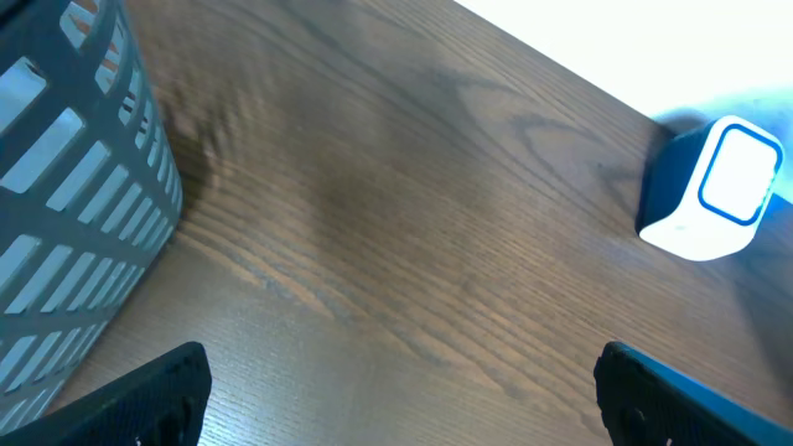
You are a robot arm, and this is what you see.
My hand camera: how far up or down to the grey slatted basket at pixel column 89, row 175 from my aim (cm)? A rough figure will do. Answer in JSON. Use signs: + is up.
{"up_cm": 1}
Give me the side offset to the grey slatted basket, measured from the fingertips. (Unit: cm) A rough figure will do. Answer in JSON. Use signs: + is right.
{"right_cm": -14}
would 22 centimeters of forward travel leave the gripper short of the grey slatted basket
Answer in JSON.
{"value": false}
